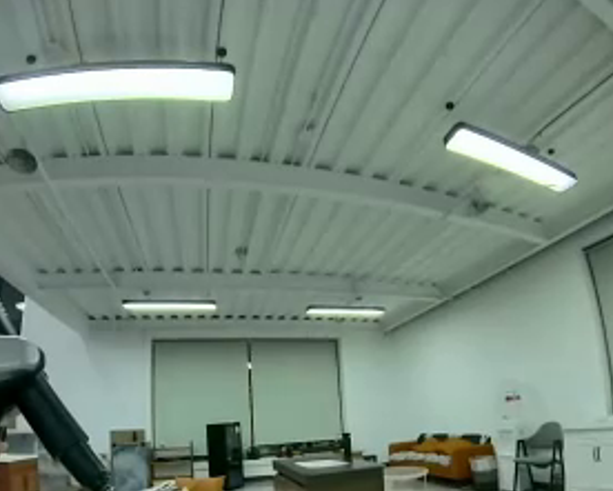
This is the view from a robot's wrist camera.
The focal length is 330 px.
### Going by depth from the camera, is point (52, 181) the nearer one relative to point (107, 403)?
yes

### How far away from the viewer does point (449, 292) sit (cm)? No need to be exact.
486

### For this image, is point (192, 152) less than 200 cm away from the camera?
no

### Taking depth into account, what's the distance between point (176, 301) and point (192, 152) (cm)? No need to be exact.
228

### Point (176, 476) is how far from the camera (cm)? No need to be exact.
422

